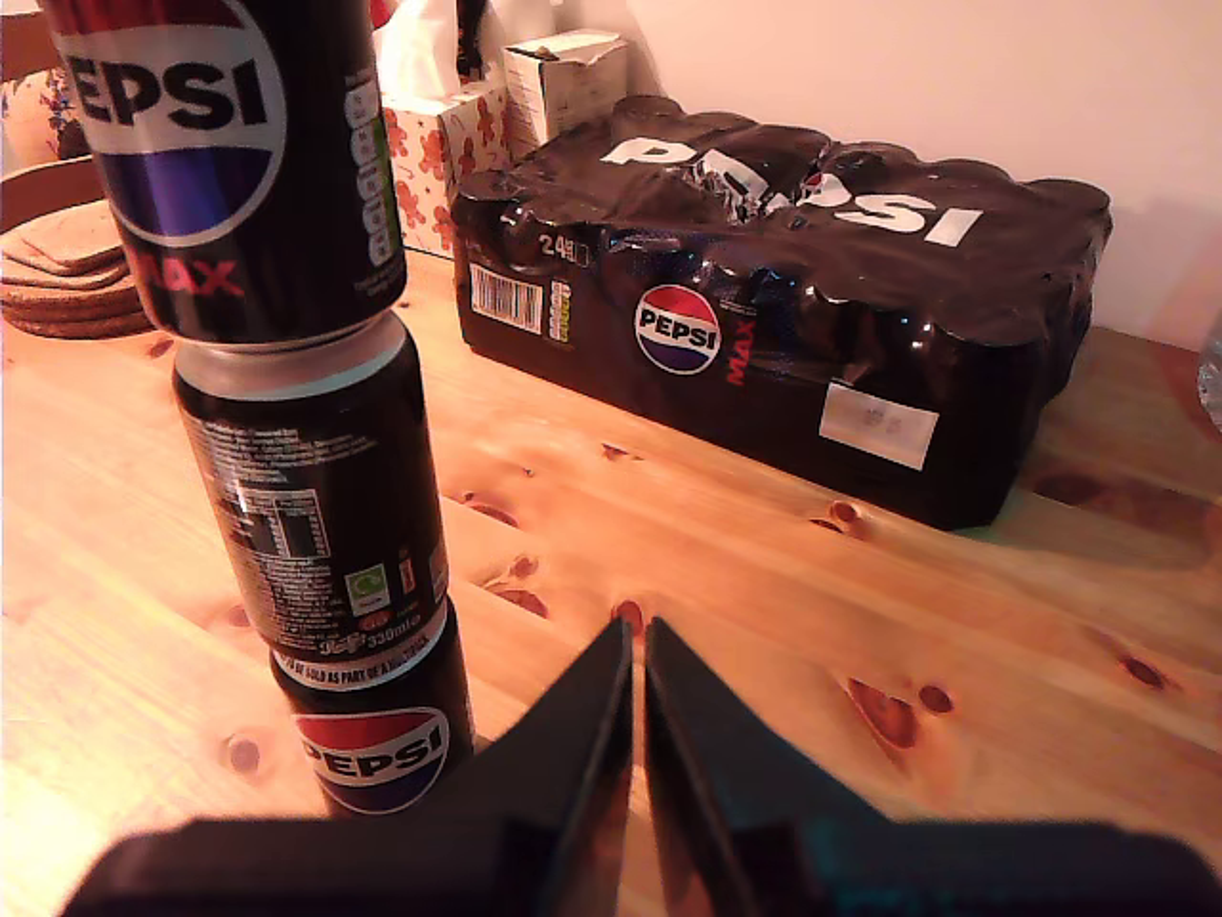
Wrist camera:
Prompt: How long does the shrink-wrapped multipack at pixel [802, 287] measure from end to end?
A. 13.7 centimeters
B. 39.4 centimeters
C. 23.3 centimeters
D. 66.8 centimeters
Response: B

